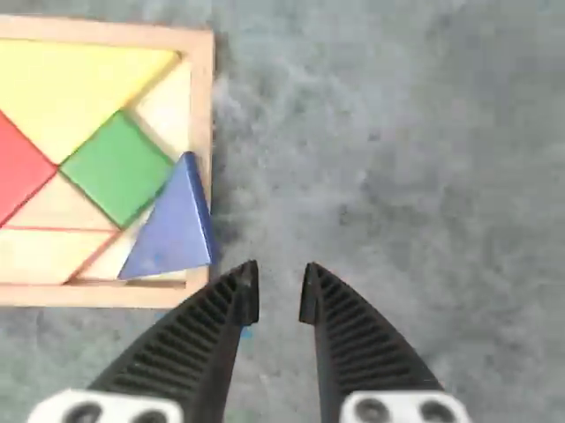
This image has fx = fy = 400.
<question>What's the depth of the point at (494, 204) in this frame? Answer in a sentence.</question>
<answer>The point at (494, 204) sits 0.195 meters from the camera.</answer>
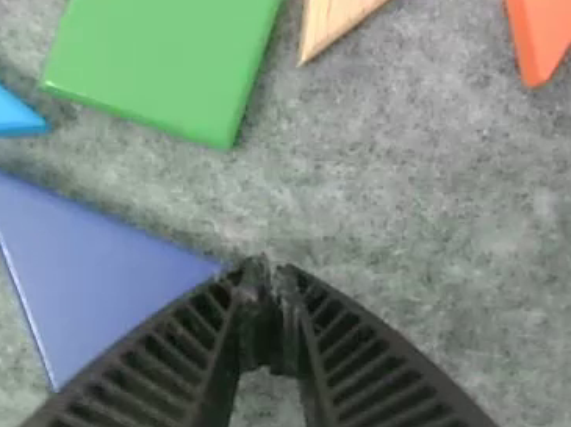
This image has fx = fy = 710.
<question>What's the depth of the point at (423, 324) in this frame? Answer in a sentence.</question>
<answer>The point at (423, 324) sits 0.141 meters from the camera.</answer>
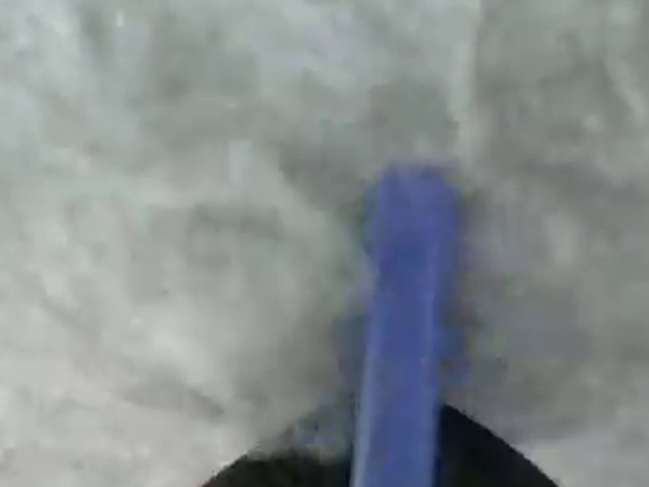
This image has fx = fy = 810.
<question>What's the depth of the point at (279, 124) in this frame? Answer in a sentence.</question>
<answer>The point at (279, 124) sits 0.100 meters from the camera.</answer>
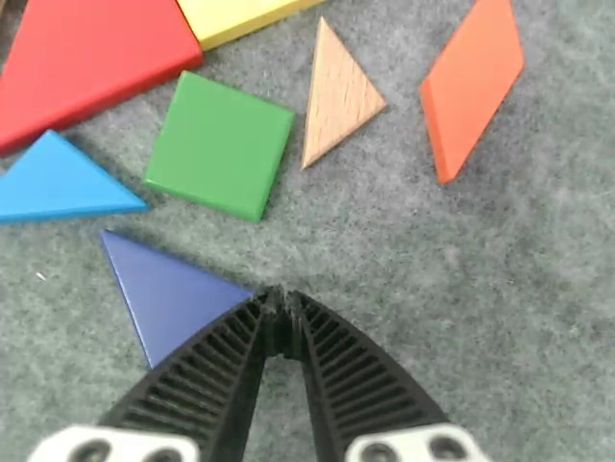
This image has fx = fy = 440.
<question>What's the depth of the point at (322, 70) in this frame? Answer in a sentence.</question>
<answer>The point at (322, 70) sits 0.136 meters from the camera.</answer>
